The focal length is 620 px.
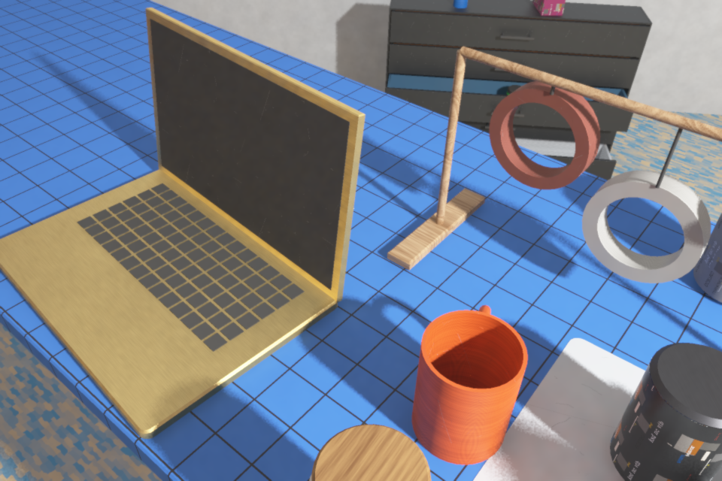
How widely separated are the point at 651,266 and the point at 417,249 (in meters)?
0.234

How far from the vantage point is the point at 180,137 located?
0.726 m

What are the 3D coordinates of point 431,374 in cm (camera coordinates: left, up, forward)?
(-5.2, -9.8, 45.6)

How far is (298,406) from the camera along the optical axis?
1.776ft

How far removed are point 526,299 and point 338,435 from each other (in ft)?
1.101

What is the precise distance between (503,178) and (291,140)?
34.4 cm

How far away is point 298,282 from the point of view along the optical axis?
25.27 inches

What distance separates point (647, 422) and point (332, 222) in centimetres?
30.6

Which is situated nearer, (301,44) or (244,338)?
(244,338)

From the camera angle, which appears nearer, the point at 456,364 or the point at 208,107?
the point at 456,364

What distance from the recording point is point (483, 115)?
7.121ft

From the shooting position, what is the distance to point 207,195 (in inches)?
28.70

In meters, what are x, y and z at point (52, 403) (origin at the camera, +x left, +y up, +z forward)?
(0.765, -0.403, 1.543)

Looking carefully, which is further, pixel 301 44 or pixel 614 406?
pixel 301 44

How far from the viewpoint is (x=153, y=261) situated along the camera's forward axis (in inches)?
25.94

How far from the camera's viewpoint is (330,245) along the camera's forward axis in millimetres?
596

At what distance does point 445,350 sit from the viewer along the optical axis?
20.65 inches
